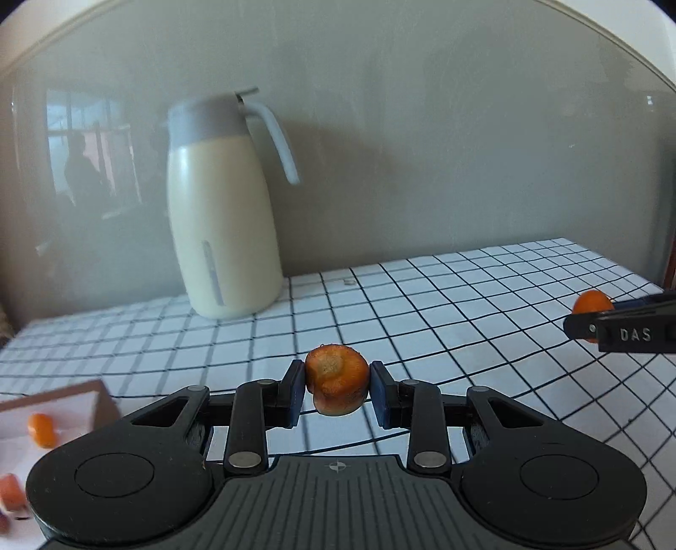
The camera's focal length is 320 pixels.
how far away is the point at (350, 268) from the camera in this shot
(Unit: cm)
50.2 cm

How far away does the point at (524, 126) sit from the point where this was shot, in cm?
45.6 cm

Is the point at (594, 181) farther from the camera than the point at (256, 319), or is it the other way around?
the point at (594, 181)

What is the depth value of the point at (140, 303), in cm?
45.1 cm

Work out how far the point at (436, 347) is from the camera's viewpoint. (Unit: cm)
30.2 cm

Depth estimate for the point at (344, 376), please. (Unit: cm)
13.7 cm

